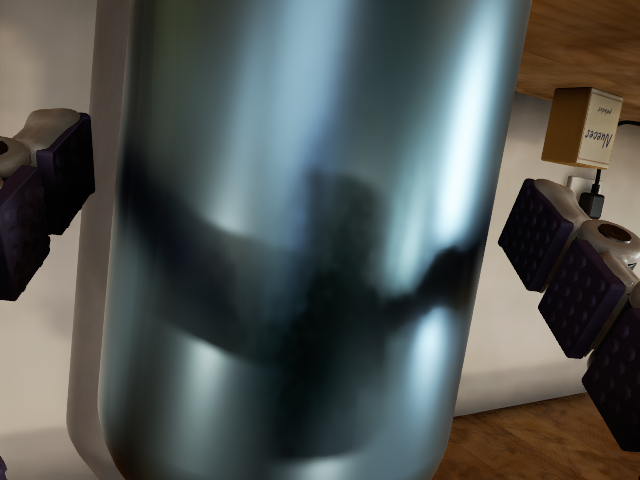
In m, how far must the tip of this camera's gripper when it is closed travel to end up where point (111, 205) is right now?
0.11

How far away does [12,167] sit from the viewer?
109 mm

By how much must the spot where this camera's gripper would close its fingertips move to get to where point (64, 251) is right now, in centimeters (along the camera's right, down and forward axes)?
(-22.8, 2.6, 33.5)

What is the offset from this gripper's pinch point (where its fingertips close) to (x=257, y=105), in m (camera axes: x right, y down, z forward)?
(-0.009, -0.009, -0.050)

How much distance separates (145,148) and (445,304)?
0.238ft

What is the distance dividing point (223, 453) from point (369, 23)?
88 mm

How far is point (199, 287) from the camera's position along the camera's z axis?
10.7cm

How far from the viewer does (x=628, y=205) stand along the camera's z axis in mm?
939

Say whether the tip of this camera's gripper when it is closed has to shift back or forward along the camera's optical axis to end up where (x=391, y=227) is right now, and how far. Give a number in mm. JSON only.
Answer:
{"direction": "back", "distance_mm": 44}

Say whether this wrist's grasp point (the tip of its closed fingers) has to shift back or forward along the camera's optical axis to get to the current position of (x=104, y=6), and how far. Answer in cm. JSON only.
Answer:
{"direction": "forward", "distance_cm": 6.8}

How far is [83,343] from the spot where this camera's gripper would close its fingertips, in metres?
0.15

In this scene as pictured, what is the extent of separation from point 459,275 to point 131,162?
0.251ft

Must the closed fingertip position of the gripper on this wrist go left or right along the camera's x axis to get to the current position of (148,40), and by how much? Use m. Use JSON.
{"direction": "left", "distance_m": 0.033}

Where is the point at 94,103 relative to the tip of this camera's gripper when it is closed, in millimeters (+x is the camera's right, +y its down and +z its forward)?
(-93, -41, 77)

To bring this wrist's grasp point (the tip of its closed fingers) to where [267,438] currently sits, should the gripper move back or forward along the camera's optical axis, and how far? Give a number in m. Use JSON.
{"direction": "back", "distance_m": 0.041}

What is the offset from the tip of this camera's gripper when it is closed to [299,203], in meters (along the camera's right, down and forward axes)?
(-0.002, 0.009, -0.048)

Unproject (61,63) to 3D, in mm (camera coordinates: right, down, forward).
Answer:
(-218, -149, 453)

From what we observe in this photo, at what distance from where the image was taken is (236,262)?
0.341 feet

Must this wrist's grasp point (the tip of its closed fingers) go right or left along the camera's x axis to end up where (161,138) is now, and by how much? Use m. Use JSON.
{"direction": "left", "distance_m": 0.030}

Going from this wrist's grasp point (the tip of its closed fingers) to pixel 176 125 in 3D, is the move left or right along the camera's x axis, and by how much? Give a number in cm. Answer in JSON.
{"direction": "left", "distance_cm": 2.6}
